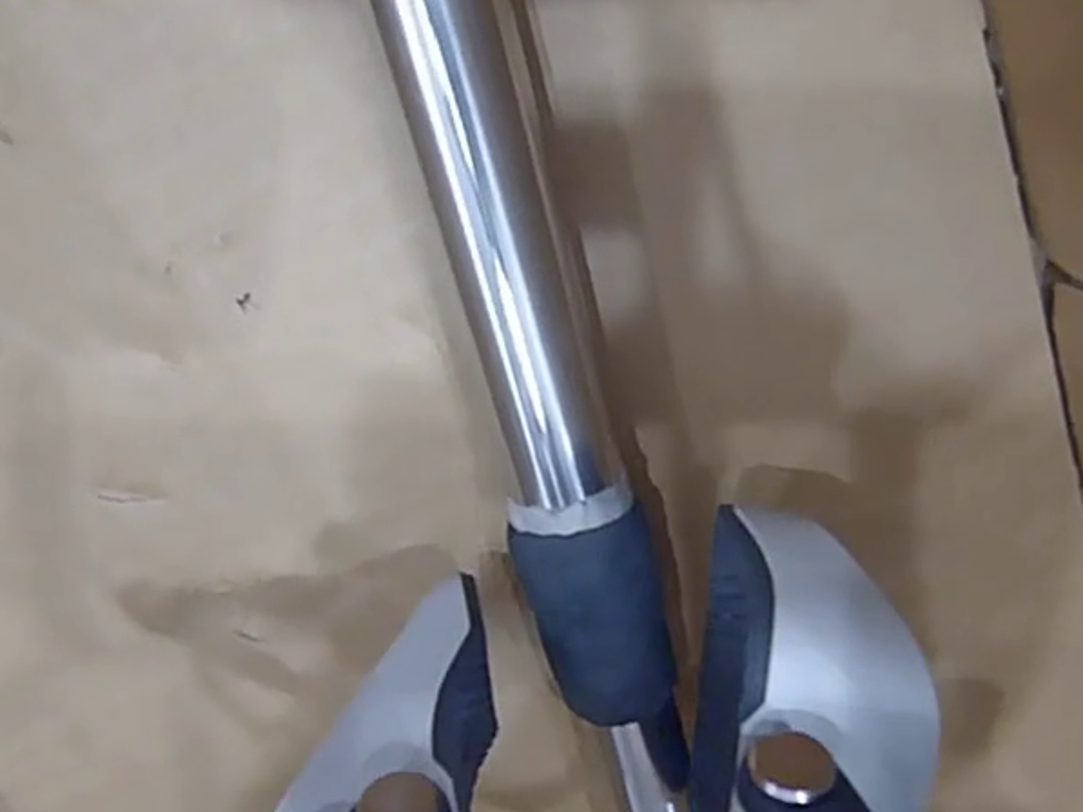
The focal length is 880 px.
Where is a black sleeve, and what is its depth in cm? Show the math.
Location: (595, 622)
Opposite edges: (542, 634), (662, 609)
Size in the image = √((662 - 542)² + (634 - 609)²) = 123 px
Physical size ≈ 1.8 cm
Depth = focal length × physical size / size in the image = 880 × 1.8 / 123 = 12.9 cm
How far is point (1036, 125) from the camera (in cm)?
10.6
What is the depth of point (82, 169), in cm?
11.1
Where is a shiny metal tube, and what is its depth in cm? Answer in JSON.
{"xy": [450, 125], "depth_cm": 9.7}
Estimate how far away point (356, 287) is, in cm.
12.0
